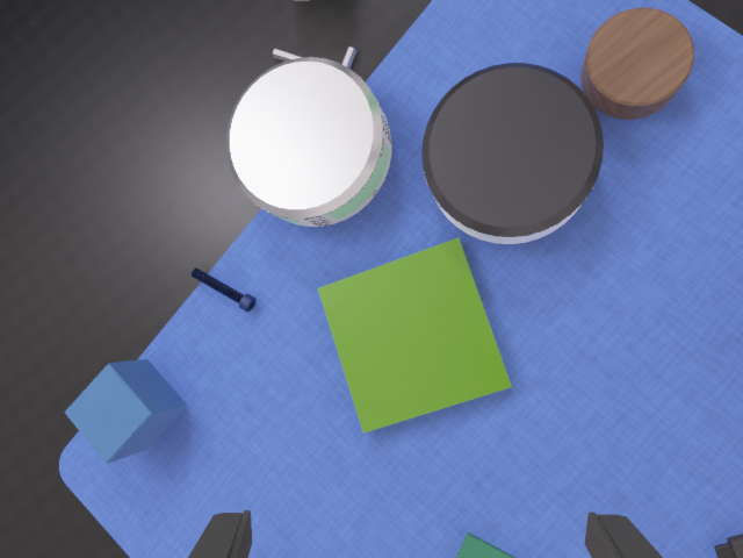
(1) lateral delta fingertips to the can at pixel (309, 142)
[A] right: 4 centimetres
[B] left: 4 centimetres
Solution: B
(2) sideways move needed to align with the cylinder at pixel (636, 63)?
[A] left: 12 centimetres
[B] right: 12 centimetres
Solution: B
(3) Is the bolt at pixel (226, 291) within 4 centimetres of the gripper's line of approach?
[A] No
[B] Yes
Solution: A
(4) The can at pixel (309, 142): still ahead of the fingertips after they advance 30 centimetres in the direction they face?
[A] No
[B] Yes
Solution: A
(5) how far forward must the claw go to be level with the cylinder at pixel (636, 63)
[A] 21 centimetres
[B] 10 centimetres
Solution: A
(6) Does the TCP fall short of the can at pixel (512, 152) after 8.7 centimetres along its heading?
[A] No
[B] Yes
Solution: B
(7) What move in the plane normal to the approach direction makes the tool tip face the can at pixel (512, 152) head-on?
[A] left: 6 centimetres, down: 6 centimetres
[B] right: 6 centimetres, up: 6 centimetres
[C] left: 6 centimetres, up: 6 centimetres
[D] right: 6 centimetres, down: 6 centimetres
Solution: B
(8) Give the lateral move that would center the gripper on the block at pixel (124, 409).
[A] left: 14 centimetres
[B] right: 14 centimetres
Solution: A
